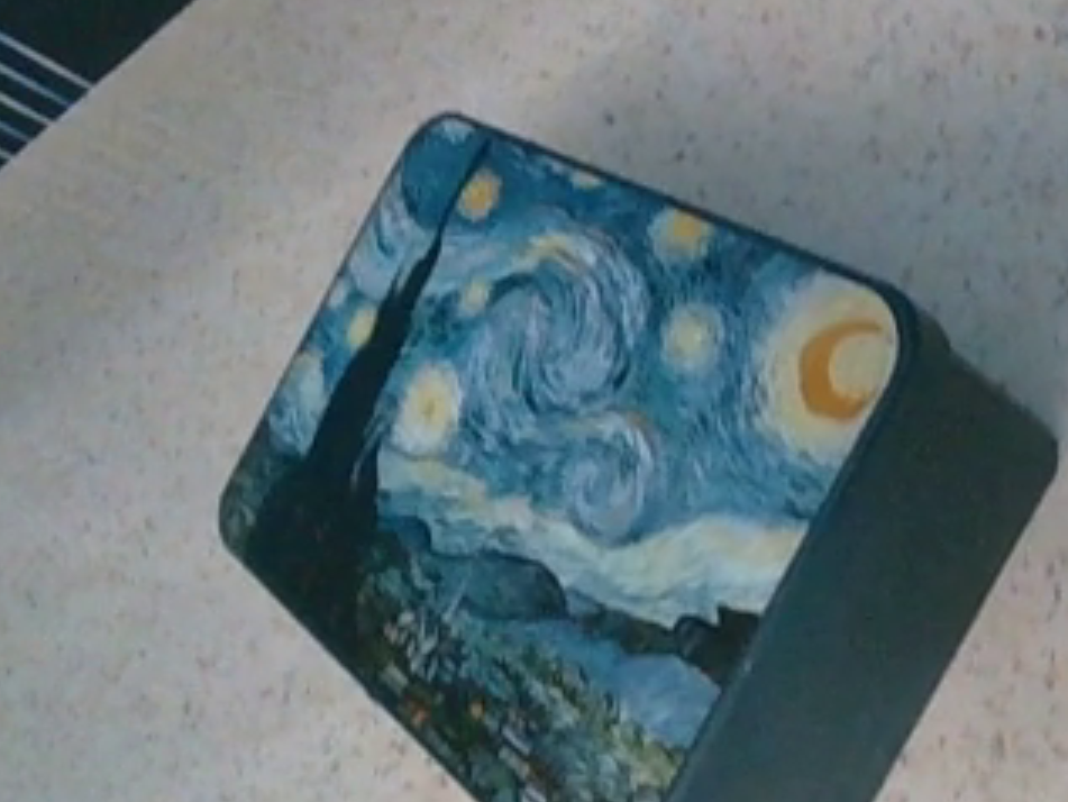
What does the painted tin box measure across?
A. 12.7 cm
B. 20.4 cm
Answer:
A.
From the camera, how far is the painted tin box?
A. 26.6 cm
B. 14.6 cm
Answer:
A.
